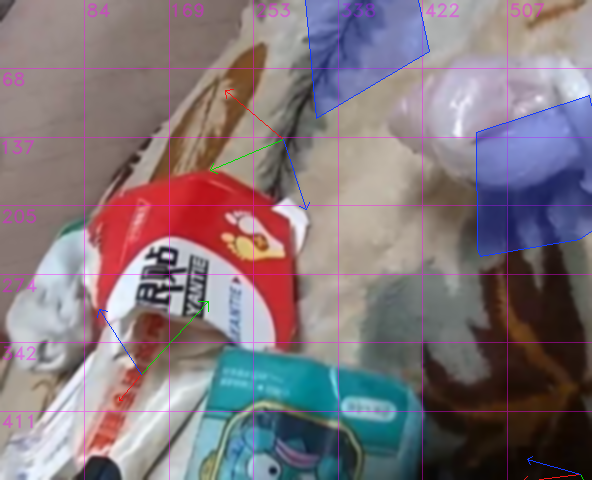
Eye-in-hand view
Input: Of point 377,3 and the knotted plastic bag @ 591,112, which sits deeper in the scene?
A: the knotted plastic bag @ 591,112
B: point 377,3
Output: B
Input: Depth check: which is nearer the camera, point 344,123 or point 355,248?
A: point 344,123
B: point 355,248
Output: B
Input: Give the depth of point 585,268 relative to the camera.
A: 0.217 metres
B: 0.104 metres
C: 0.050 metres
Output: B
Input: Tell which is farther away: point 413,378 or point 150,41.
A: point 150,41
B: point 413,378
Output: A
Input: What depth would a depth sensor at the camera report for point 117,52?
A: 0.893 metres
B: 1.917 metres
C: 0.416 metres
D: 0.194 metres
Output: C
